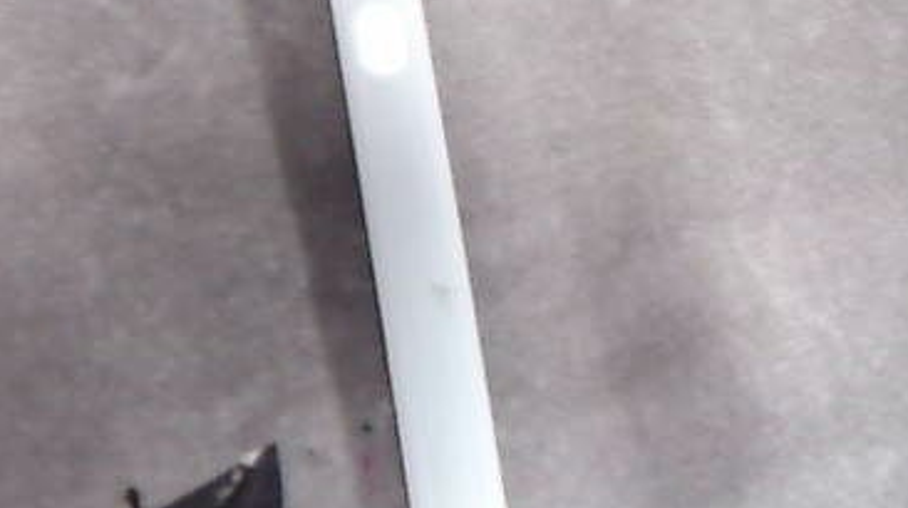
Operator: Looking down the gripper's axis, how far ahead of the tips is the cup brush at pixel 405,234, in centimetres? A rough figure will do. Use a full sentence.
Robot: Along the gripper's pointing direction, the cup brush at pixel 405,234 lies ahead of the fingertips by 11 centimetres.
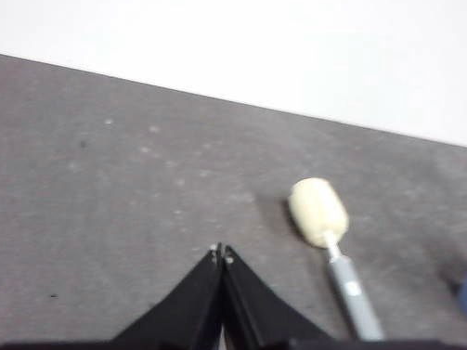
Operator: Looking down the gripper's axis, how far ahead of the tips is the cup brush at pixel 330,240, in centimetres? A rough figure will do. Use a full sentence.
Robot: Along the gripper's pointing direction, the cup brush at pixel 330,240 lies ahead of the fingertips by 28 centimetres.
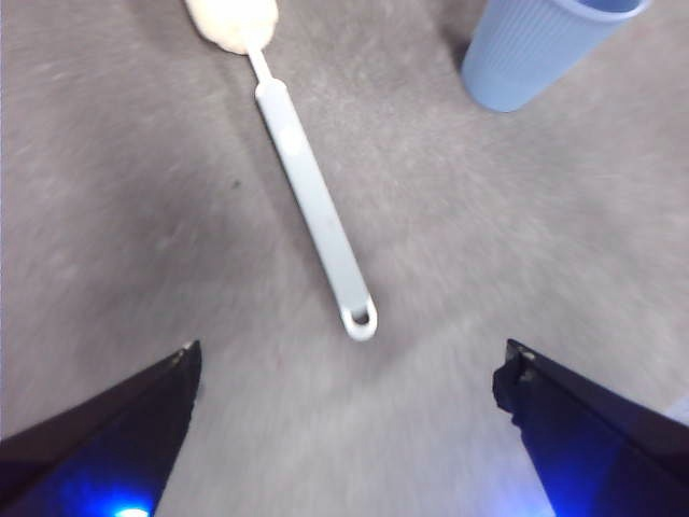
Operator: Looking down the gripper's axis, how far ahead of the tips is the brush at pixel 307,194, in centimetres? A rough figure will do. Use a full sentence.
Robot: Along the gripper's pointing direction, the brush at pixel 307,194 lies ahead of the fingertips by 17 centimetres.
